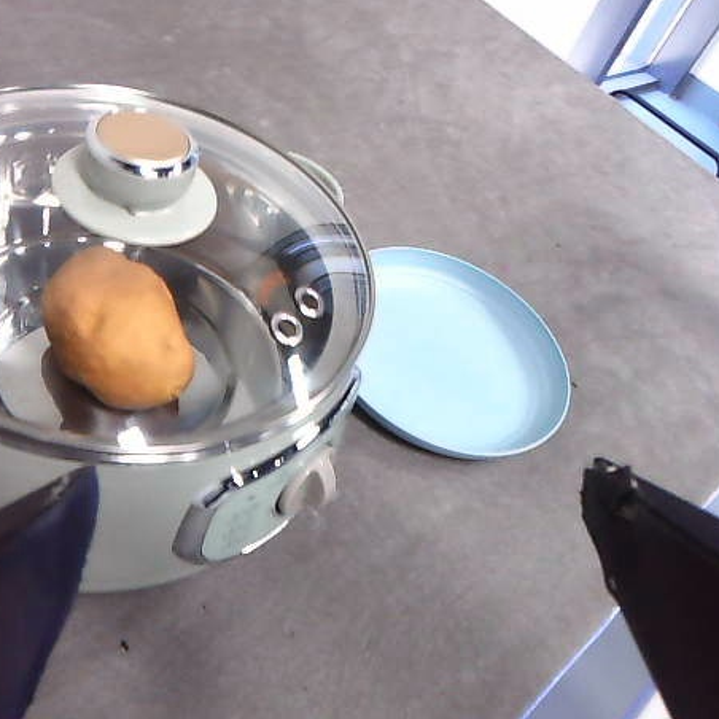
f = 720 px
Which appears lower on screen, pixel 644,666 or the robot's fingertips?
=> Pixel 644,666.
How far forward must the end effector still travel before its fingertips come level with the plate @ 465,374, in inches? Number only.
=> 15.4
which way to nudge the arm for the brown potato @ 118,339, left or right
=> left
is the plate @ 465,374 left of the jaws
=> No.
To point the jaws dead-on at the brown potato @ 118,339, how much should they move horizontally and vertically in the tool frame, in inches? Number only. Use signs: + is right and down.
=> -4.3, 2.0
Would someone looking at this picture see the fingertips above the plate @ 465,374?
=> No.
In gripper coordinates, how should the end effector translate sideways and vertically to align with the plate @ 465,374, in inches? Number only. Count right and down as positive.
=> 3.6, 5.7
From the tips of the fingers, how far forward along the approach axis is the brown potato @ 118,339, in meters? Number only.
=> 0.212
